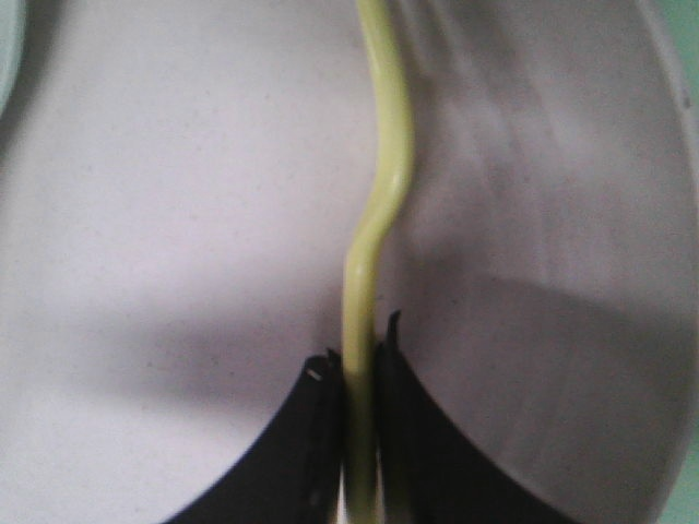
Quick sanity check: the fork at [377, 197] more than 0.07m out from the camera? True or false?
True

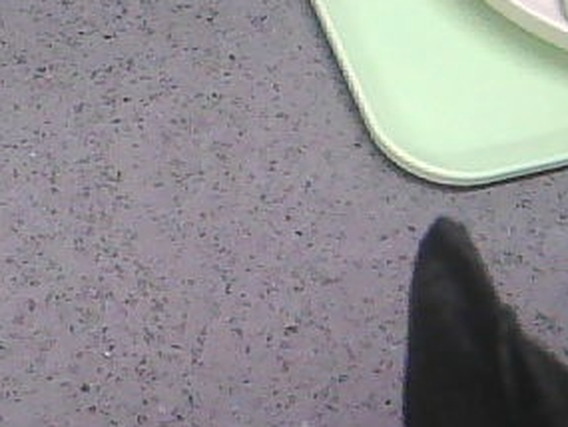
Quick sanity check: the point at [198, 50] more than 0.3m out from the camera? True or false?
True

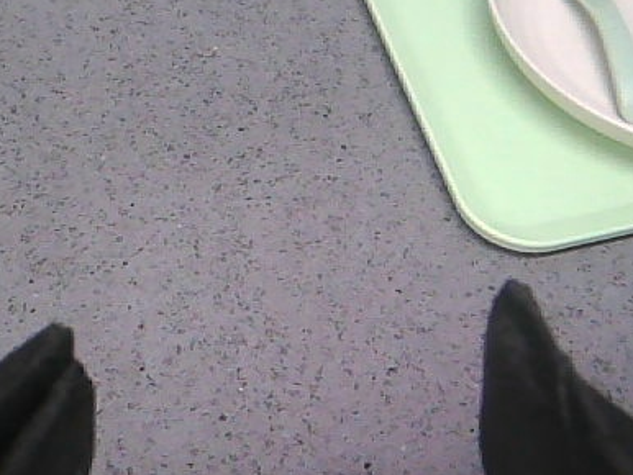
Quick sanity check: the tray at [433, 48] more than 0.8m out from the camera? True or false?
False

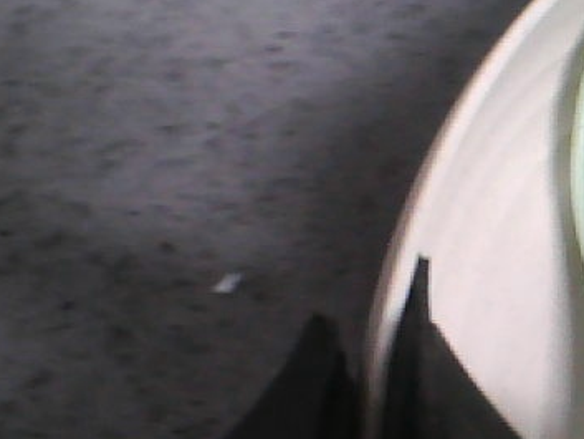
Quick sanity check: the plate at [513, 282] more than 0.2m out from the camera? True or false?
False

